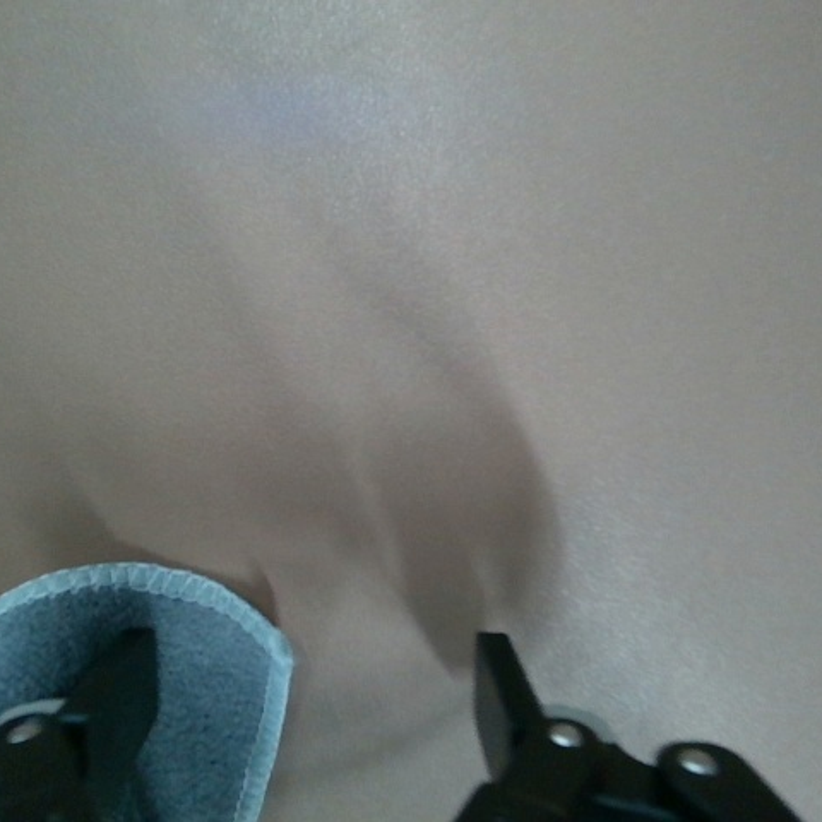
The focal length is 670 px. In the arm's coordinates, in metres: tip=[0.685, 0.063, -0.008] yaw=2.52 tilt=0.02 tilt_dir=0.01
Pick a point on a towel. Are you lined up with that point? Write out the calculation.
Towel: pixel (226, 660)
Where the gripper would land: (322, 654)
Gap right in the image ≈ -0.021 m
Gap up in the image ≈ 0.005 m
Image right, in the arm's axes = (cos(yaw), sin(yaw)) = (cos(2.52), sin(2.52)) = (-0.813, 0.582)
Image up, in the arm's axes = (-sin(yaw), cos(yaw)) = (-0.582, -0.813)
Move = gap right × image right + gap up × image up = -0.021 × (-0.813, 0.582) + 0.005 × (-0.582, -0.813) = (0.014, -0.016) m
New position = tip + move = (0.685, 0.063) + (0.014, -0.016) = (0.699, 0.047) m
Length of the move = √(0.014² + (-0.016)²) = 0.021 m
Lined up (within 0.02 m)? 0.021 ≥ 0.02, so no
